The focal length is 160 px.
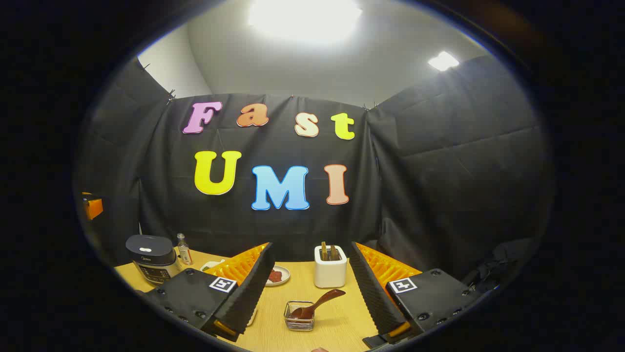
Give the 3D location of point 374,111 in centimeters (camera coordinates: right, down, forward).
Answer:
(60.6, -76.8, 134.6)

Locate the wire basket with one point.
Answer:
[299, 316]

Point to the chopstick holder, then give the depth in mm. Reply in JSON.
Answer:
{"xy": [331, 272], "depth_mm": 477}

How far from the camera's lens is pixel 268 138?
106.6cm

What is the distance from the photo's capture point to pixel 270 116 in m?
1.129

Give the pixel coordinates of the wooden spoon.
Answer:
(317, 303)

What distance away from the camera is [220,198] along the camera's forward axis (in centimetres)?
85.3

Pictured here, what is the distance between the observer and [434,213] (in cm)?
67.9

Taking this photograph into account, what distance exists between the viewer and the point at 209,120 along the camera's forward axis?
0.988 meters

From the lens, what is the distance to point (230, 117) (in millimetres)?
1042

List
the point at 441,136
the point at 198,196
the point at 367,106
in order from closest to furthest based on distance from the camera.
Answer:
the point at 441,136 → the point at 198,196 → the point at 367,106

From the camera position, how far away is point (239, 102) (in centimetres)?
110.3

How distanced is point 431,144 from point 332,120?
845 mm

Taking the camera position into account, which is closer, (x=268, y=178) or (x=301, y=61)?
(x=268, y=178)

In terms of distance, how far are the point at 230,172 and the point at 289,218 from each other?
19.88 inches

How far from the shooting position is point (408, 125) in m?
0.913

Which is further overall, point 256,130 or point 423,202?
point 256,130

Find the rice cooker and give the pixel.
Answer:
(150, 258)

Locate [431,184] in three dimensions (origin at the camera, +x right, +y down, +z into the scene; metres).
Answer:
(0.688, 0.033, 0.717)

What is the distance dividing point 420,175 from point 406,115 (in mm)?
542

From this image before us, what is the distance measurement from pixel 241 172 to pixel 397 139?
44.97 inches

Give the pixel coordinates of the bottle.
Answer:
(183, 249)
